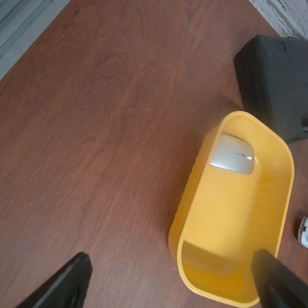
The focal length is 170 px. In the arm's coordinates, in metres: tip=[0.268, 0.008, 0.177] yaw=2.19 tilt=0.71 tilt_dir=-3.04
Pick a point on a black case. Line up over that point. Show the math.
Black case: at (291, 85)
Going straight down, the gripper lands at: (127, 211)
Offset right in the picture ~ 0.286 m
Offset up in the picture ~ 0.210 m
Picture right, in the arm's axes = (cos(yaw), sin(yaw)) = (cos(2.19), sin(2.19)) = (-0.580, 0.814)
Picture up, in the arm's axes = (-sin(yaw), cos(yaw)) = (-0.814, -0.580)
Move = offset right * picture right + offset up * picture up = 0.286 * (-0.580, 0.814) + 0.210 * (-0.814, -0.580) = (-0.337, 0.111) m
Goal = tip + move = (0.268, 0.008) + (-0.337, 0.111) = (-0.069, 0.119) m
Length of the move = sqrt((-0.337)**2 + 0.111**2) = 0.355 m
Already lined up (within 0.02 m)? 0.355 >= 0.02, so no
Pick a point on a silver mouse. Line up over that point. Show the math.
Silver mouse: at (232, 157)
Going straight down, the gripper lands at: (127, 211)
Offset right in the picture ~ 0.168 m
Offset up in the picture ~ 0.078 m
Picture right, in the arm's axes = (cos(yaw), sin(yaw)) = (cos(2.19), sin(2.19)) = (-0.580, 0.814)
Picture up, in the arm's axes = (-sin(yaw), cos(yaw)) = (-0.814, -0.580)
Move = offset right * picture right + offset up * picture up = 0.168 * (-0.580, 0.814) + 0.078 * (-0.814, -0.580) = (-0.161, 0.092) m
Goal = tip + move = (0.268, 0.008) + (-0.161, 0.092) = (0.107, 0.100) m
Length of the move = sqrt((-0.161)**2 + 0.092**2) = 0.185 m
Already lined up (within 0.02 m)? 0.185 >= 0.02, so no
